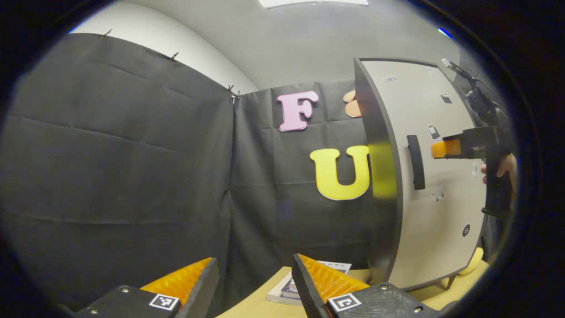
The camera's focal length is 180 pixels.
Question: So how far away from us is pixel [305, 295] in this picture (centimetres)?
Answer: 8.1 cm

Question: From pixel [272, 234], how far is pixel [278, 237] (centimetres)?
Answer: 4.1 cm

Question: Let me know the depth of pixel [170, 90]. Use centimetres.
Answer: 79.9 cm

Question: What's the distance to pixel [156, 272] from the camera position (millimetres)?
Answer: 460 mm

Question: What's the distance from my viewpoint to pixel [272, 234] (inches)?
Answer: 38.5 in

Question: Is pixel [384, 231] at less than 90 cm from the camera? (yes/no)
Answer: Yes

